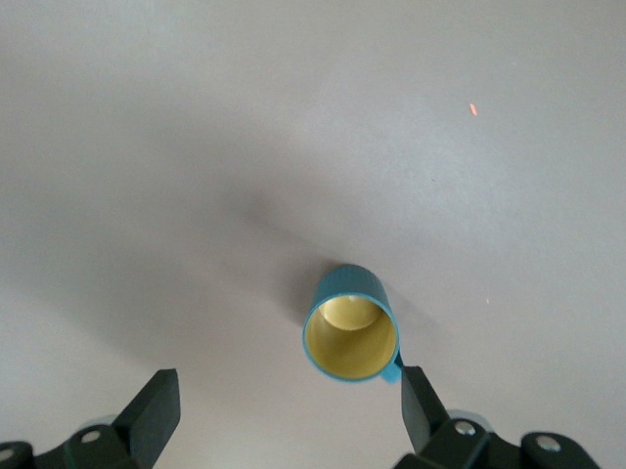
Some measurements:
**Question:** Compute the depth of the cup at (x=351, y=337) in camera coordinates. Answer in a sentence.
**Answer:** The scene depth at the cup at (x=351, y=337) is 15.1 inches.

**Question:** Need depth of pixel (x=467, y=286) from the camera. Answer in a sentence.
**Answer:** Measured from the camera, pixel (x=467, y=286) is 15.3 inches away.

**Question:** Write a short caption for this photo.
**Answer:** A blue mug with a yellow interior sits by a black robot gripper.

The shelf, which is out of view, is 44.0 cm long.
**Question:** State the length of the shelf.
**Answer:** 44.0 cm

**Question:** What's the distance from my viewpoint to pixel (x=429, y=397)? Answer in a sentence.
**Answer:** The camera sees pixel (x=429, y=397) at a depth of 4.8 inches.

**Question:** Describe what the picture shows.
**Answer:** A blue mug with a yellow inside is on a plain, pale grey surface, with the two black fingers of a gripper at the bottom edge and a tiny orange-pink speck at the upper right.

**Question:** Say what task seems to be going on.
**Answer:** Picking up or placing a mug

